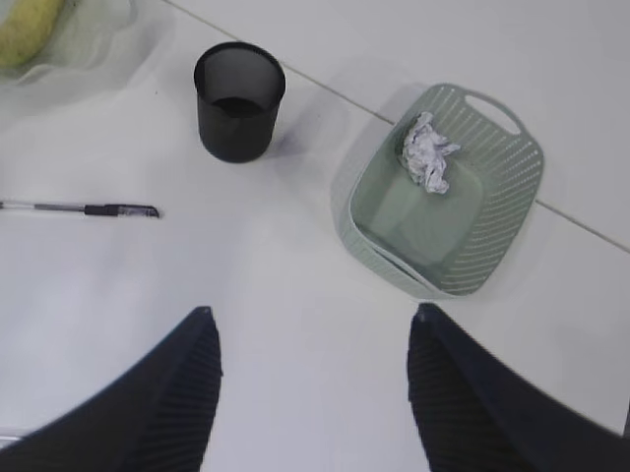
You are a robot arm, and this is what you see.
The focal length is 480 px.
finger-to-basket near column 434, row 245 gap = 0.44 m
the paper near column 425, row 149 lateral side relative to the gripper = Right
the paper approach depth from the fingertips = 0.40 m
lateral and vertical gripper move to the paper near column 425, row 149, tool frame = Right 0.13 m / down 0.07 m
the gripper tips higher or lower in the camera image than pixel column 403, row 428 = Higher
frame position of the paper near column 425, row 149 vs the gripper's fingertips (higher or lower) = Higher
